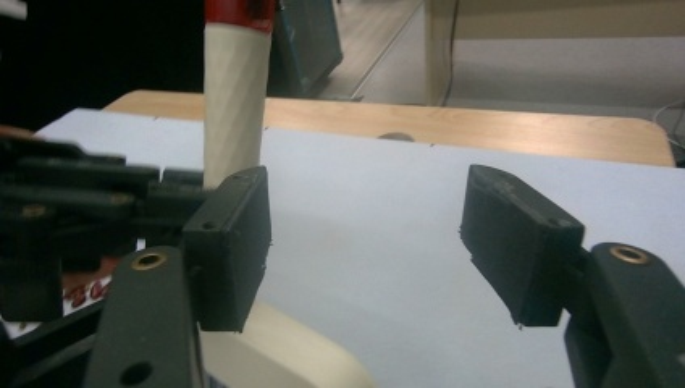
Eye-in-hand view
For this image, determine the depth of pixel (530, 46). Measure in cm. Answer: 194.6 centimeters.
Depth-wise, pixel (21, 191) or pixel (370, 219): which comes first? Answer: Pixel (21, 191).
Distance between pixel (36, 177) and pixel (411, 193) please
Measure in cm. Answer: 24.7 centimeters.
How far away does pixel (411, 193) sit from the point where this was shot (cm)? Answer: 30.5 centimeters.
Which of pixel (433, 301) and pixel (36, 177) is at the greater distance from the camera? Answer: Pixel (433, 301).
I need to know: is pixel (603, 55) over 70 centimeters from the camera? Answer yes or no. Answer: Yes.
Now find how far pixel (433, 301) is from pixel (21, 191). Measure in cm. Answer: 21.3 centimeters.
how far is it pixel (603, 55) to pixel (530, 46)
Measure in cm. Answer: 35.3 centimeters.
